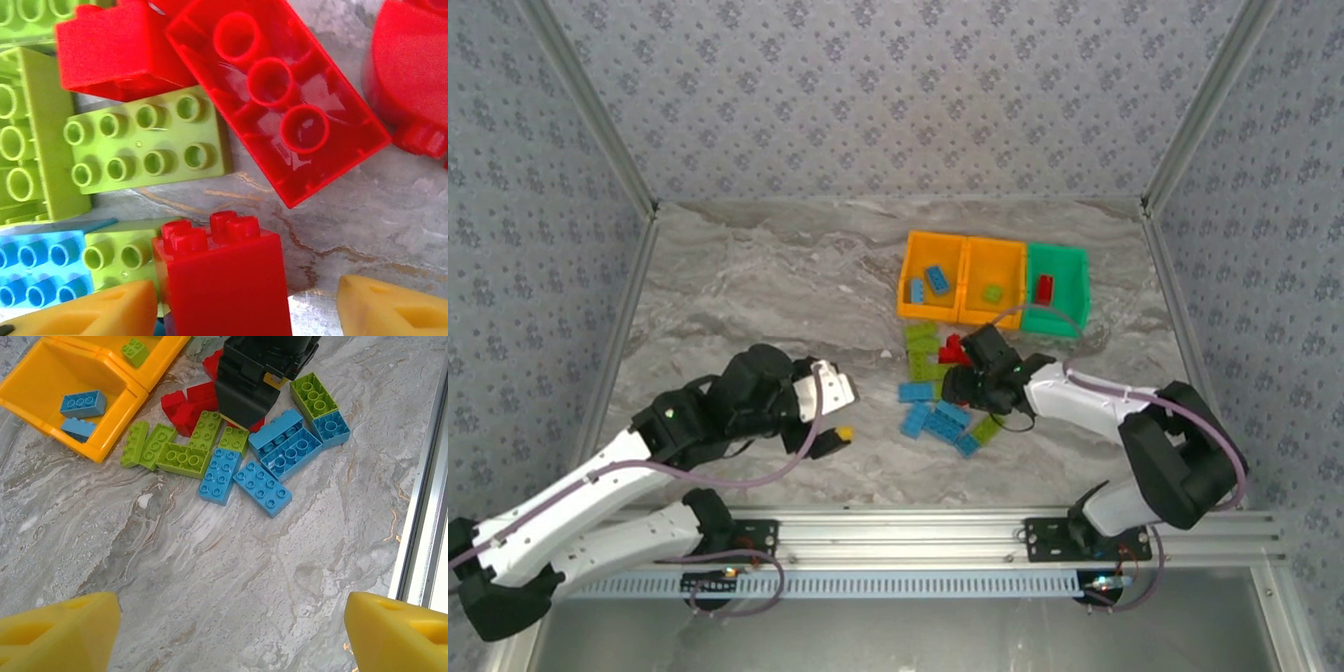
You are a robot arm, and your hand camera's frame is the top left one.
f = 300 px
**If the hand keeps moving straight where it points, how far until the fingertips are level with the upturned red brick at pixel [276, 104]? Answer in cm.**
Something like 1.1 cm.

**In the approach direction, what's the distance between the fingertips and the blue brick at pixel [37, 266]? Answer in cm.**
Approx. 2.4 cm.

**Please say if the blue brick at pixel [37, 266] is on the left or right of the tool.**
Hmm, left.

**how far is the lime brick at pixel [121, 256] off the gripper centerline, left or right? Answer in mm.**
43 mm to the left, more or less.

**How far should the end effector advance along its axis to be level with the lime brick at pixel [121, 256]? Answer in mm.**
About 12 mm, forward only.

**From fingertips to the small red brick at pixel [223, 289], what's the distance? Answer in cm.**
The small red brick at pixel [223, 289] is 1.9 cm away.

